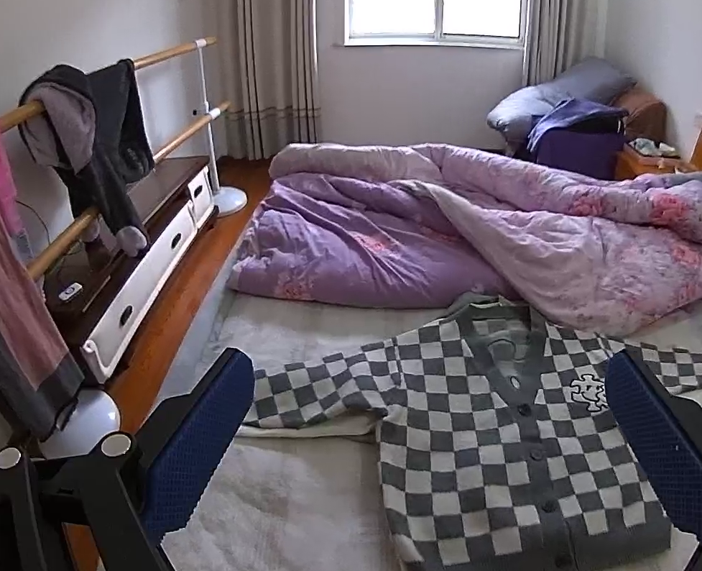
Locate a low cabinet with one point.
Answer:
[156,255]

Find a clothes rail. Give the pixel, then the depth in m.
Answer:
[77,231], 1.360 m

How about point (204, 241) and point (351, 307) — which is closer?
point (351, 307)

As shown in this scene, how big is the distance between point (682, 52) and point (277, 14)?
2.632 meters

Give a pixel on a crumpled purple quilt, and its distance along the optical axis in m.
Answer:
(487, 234), 1.142 m

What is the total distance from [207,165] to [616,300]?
2227 millimetres

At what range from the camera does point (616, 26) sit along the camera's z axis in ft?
7.778

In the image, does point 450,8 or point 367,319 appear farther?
point 450,8

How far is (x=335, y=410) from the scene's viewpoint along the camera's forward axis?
83.9 centimetres

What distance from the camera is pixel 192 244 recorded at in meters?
2.426

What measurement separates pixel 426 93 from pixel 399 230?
6.949 ft

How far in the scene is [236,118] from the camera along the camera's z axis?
124.11 inches

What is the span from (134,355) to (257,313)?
923 millimetres

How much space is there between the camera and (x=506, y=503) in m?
0.658

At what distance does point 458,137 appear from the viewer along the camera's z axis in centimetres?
309.9

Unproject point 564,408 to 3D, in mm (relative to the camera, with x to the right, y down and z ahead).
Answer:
(421, 261, 809)

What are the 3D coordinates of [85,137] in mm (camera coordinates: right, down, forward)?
(-942, -464, 1285)

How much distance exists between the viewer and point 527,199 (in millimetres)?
1359

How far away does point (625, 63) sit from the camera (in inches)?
93.17
